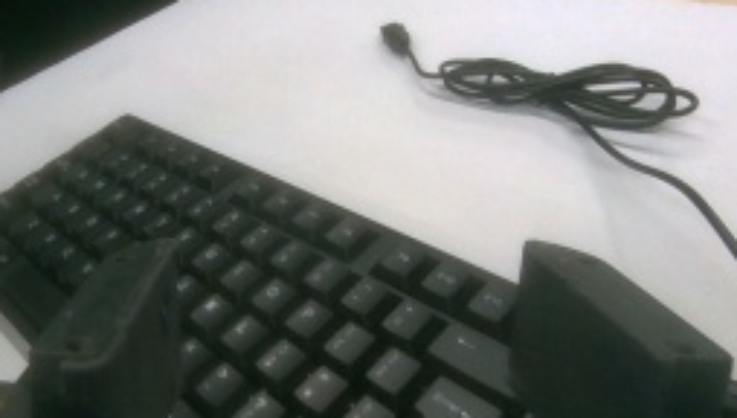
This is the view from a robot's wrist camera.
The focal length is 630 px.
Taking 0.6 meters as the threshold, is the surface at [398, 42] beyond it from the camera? Nope
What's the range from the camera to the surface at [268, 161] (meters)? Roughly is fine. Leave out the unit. 0.34
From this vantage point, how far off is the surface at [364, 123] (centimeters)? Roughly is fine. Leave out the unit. 36
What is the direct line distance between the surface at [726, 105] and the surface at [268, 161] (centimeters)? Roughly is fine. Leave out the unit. 23
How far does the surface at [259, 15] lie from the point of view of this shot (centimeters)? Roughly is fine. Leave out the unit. 51
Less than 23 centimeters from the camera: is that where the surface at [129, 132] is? Nope
